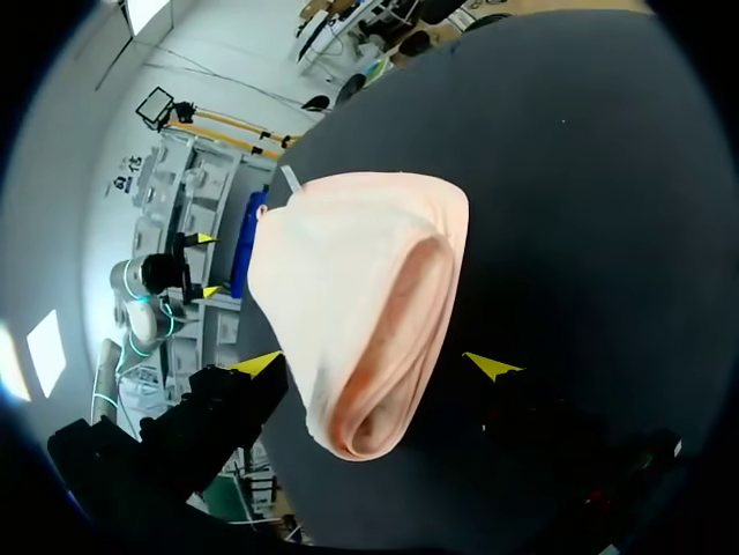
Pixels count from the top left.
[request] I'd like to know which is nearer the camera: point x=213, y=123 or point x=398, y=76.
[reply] point x=398, y=76
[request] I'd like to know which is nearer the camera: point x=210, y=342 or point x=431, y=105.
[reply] point x=431, y=105
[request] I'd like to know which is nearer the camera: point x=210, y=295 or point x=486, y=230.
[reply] point x=486, y=230
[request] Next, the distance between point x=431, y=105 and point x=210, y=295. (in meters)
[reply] about 0.458 m
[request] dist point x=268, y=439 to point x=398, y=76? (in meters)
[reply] about 0.633 m
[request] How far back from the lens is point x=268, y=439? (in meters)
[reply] about 0.372 m
